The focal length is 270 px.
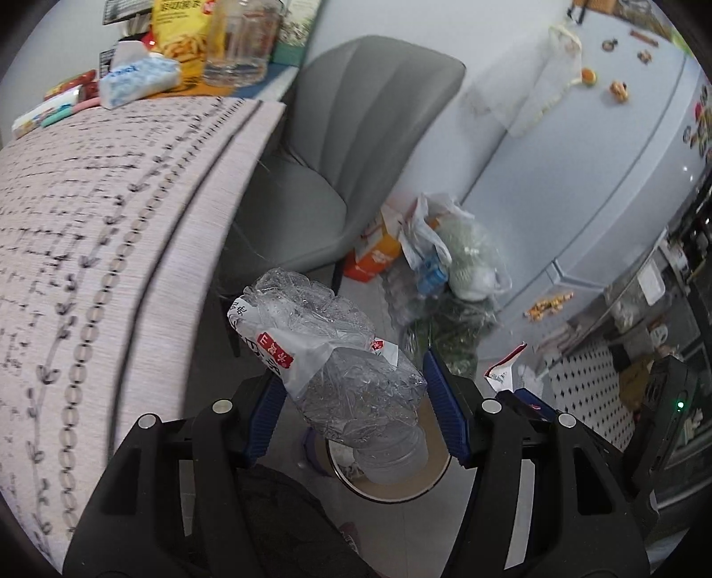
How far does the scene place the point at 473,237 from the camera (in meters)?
0.784

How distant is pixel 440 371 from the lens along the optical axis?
0.324 feet

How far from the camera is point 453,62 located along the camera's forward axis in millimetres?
408

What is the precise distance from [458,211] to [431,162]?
0.240 m

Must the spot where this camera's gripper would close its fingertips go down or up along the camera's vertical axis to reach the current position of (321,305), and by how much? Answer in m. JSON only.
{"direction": "up", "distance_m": 0.027}

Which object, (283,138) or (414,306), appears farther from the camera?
(414,306)

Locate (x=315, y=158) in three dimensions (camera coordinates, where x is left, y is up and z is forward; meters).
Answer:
(0.119, 0.378, 0.750)

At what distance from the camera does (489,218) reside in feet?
2.909

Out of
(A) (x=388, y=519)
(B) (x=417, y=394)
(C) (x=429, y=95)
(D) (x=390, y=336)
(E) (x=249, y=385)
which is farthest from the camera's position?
(D) (x=390, y=336)

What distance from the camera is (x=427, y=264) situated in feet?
2.899

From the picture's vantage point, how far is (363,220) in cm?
59.2

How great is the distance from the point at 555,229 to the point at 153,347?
0.861 m

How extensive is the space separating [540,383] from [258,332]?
4.853ft

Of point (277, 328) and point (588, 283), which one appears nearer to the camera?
point (277, 328)

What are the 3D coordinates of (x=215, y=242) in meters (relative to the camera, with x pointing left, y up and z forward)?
(0.092, 0.028, 0.161)

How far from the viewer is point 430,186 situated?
101.5cm

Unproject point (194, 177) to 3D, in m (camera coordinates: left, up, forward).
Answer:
(0.131, 0.088, 0.182)

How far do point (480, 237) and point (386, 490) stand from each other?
2.383 feet

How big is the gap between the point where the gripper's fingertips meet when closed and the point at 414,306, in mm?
848

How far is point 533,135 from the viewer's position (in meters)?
0.651

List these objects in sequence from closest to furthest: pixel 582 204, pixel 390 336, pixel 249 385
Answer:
pixel 249 385 < pixel 582 204 < pixel 390 336

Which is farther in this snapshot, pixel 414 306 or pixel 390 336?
pixel 390 336

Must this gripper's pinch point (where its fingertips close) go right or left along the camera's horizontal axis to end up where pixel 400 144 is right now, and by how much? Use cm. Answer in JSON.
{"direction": "right", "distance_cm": 8.3}

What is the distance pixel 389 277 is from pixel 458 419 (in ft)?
3.461

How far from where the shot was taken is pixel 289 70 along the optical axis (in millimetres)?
501

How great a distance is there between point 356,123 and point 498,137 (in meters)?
0.586

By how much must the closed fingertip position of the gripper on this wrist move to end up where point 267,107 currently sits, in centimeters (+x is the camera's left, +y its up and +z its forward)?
(12.0, 27.7, 17.2)
